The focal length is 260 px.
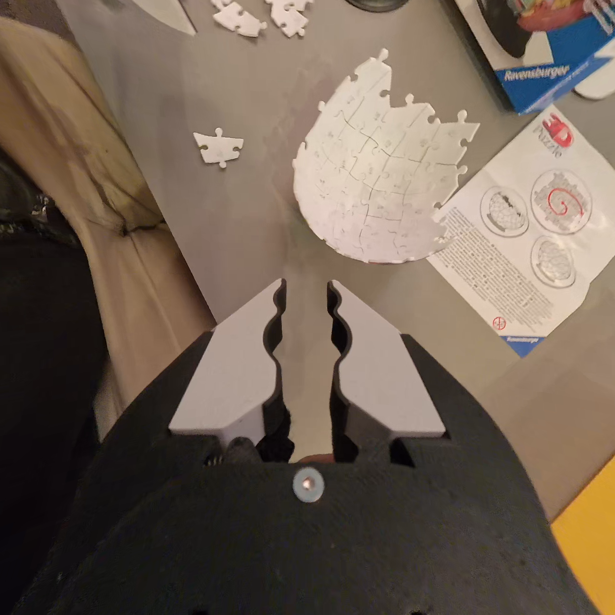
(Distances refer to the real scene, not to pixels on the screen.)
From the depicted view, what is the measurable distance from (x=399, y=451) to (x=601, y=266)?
12.86 inches

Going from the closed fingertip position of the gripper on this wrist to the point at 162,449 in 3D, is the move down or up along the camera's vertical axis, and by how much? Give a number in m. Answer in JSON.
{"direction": "down", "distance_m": 0.047}

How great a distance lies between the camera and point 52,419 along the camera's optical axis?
15.4cm

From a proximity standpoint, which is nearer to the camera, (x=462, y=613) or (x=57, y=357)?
(x=462, y=613)

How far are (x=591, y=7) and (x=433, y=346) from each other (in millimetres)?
266

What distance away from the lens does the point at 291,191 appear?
0.226m

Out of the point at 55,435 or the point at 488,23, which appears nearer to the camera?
the point at 55,435

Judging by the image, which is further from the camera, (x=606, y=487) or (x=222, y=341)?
(x=606, y=487)

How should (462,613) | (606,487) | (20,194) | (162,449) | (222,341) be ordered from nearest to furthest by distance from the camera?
(462,613), (162,449), (222,341), (20,194), (606,487)

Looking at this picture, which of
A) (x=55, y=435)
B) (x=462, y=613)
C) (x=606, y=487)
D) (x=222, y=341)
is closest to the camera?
(x=462, y=613)

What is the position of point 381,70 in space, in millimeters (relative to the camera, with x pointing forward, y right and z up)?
(166, 48, 152)

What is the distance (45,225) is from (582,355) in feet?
1.506

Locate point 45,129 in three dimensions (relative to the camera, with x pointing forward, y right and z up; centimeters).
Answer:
(21.7, -22.0, 14.9)

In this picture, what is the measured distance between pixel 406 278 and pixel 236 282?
14.8cm

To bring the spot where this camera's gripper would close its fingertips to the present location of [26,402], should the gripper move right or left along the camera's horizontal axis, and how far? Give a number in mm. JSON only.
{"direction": "left", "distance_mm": 156}

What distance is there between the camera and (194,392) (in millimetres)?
72

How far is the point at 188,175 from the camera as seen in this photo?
0.715 feet

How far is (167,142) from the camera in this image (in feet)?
0.716

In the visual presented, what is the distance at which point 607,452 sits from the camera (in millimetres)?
231

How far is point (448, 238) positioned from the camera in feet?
0.771

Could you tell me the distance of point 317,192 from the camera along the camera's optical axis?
0.188 meters

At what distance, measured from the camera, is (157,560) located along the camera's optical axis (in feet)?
0.133

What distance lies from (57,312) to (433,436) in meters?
0.229

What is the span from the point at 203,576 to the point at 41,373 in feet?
0.600

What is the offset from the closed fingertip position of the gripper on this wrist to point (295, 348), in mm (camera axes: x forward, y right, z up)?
(62, -11, -49)

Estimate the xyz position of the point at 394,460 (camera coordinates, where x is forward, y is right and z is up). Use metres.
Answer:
(0.064, 0.022, -0.038)

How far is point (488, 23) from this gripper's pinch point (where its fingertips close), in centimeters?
29.5
